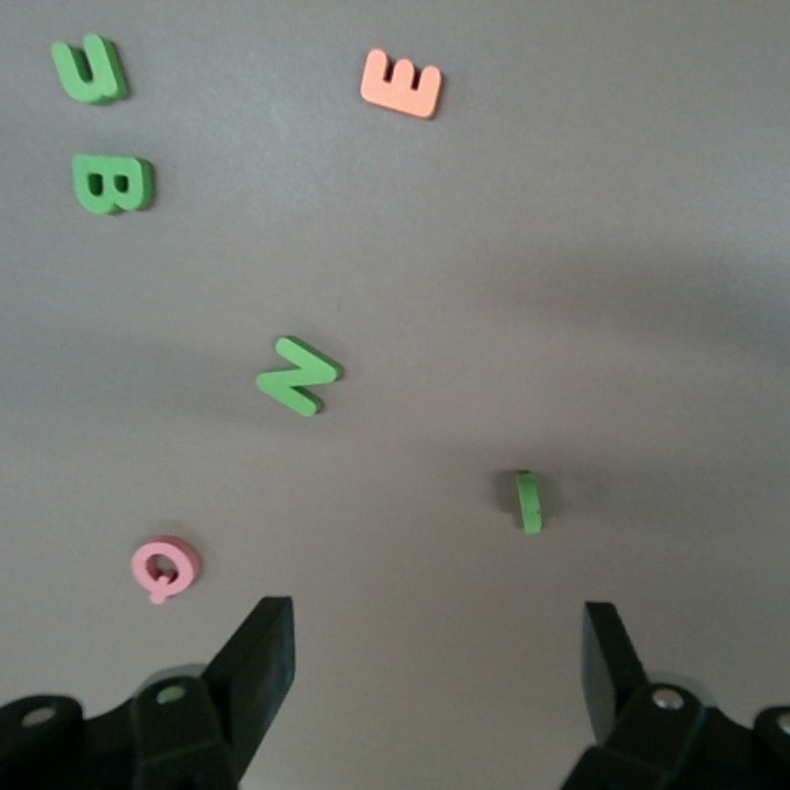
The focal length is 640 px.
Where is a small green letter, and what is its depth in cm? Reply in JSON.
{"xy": [112, 185], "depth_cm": 28.0}
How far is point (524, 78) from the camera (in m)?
0.27
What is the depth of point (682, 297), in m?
0.29
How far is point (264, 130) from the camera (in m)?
0.28
